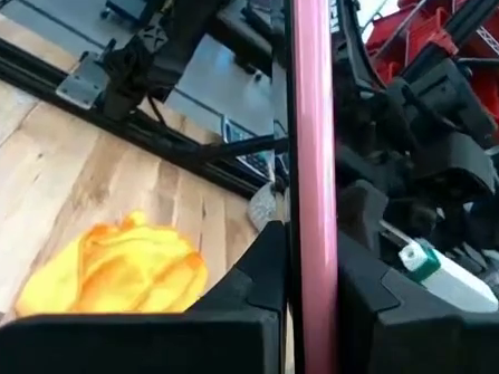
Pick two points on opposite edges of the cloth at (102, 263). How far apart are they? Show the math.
True span ≈ 15.8 cm
Opposite edges: (45, 265), (202, 261)
Span in the image = √((202 - 45)² + (265 - 261)²) = 157 px
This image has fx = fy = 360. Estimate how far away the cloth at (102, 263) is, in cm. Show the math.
Distance from the camera = focal length · true span / span in the image = 360 · 15.8 / 157 = 36.2 cm
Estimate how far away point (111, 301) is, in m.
0.319
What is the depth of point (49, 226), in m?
0.383
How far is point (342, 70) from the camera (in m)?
0.336
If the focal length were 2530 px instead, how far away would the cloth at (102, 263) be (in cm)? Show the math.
Distance from the camera = focal length · true span / span in the image = 2530 · 15.8 / 157 = 254.6 cm
